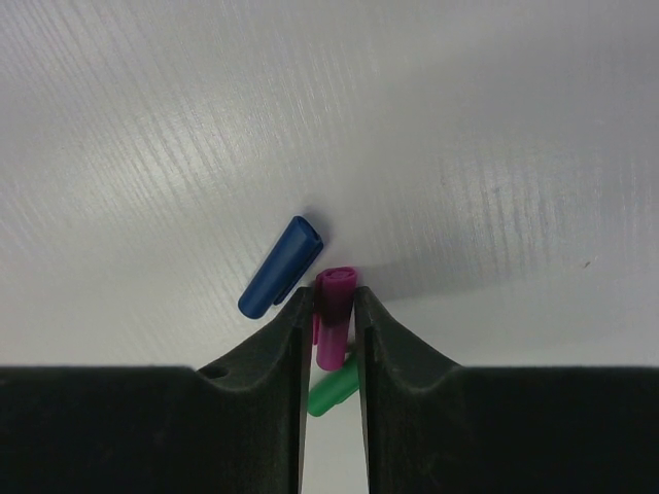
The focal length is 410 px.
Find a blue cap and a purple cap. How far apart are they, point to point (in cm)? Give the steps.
Blue cap: pixel (299, 246), depth ≈ 13.3 cm
Purple cap: pixel (335, 285), depth ≈ 13.8 cm
Offset in the image plane ≈ 1.8 cm
Depth offset = 13.8 - 13.3 = 0.5 cm
Straight-line distance = √(offset in the image plane² + depth offset²) = √(1.8² + 0.5²) = 1.9 cm
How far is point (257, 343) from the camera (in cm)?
9.3
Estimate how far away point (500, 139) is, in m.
0.123
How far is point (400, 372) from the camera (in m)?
0.072
